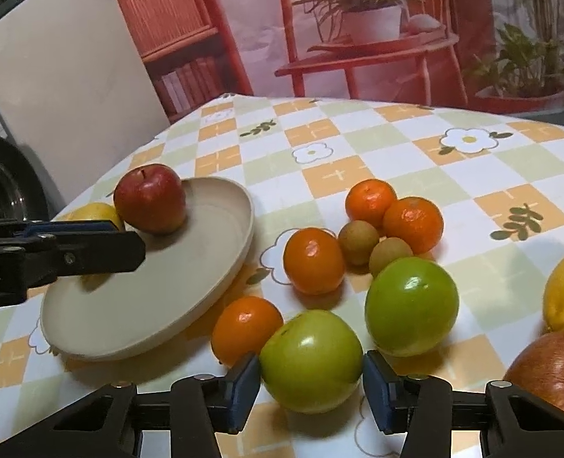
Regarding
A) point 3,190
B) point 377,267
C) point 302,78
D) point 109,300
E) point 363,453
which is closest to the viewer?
point 363,453

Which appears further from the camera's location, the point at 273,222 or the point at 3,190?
the point at 3,190

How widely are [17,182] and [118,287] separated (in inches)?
42.67

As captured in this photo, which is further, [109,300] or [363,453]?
[109,300]

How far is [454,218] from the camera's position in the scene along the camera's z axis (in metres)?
0.25

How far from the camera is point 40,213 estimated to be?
3.634 ft

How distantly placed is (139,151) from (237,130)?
17.6 cm

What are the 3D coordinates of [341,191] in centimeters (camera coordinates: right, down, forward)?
(4.8, -3.2, 31.3)

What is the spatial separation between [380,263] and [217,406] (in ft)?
0.46

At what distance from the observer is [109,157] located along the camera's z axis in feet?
4.02

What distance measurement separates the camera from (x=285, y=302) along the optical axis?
23.5 cm

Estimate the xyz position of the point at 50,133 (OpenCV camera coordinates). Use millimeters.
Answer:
(-815, -353, 1131)

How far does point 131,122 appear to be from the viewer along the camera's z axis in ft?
3.81

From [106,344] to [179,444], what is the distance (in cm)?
21.4

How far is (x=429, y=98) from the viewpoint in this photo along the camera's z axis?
0.89 m

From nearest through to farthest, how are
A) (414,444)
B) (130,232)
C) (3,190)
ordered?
(414,444) → (130,232) → (3,190)

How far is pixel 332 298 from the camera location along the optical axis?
227mm

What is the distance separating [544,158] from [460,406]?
298mm

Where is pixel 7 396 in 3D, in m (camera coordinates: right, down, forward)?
(-0.238, 0.131, 0.237)

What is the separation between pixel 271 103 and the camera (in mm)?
551

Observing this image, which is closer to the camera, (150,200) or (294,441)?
(294,441)

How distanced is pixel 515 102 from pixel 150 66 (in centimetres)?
96.7

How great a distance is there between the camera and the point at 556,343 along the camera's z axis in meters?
0.11
